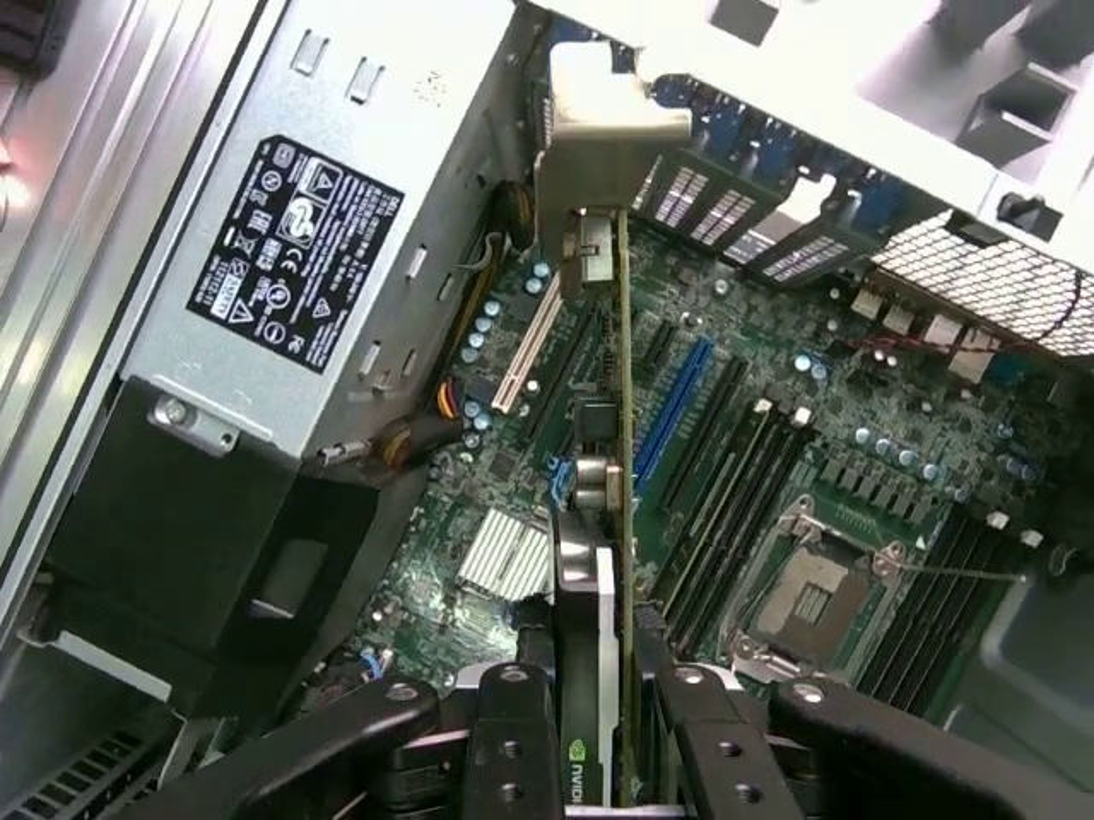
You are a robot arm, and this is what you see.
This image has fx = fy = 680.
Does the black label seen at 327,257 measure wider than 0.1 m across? no
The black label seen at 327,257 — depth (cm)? The camera is 21.7 cm from the black label seen at 327,257.
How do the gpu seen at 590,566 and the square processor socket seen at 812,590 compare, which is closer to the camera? The gpu is closer to the camera.
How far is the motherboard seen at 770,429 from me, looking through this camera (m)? Close to 0.354 m.
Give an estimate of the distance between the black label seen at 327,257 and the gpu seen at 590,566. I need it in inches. ~5.6 in
